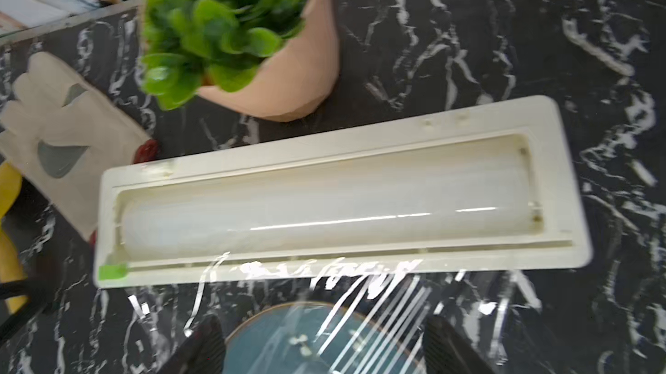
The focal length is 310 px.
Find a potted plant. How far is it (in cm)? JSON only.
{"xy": [255, 21], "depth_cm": 17.9}
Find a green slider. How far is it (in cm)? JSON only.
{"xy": [112, 272], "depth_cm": 27.0}
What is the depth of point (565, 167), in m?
0.18
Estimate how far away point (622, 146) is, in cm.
23.7
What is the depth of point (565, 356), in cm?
22.3
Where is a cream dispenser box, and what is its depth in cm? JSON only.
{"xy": [341, 201], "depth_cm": 22.3}
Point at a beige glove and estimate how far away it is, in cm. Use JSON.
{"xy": [61, 135], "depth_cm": 39.0}
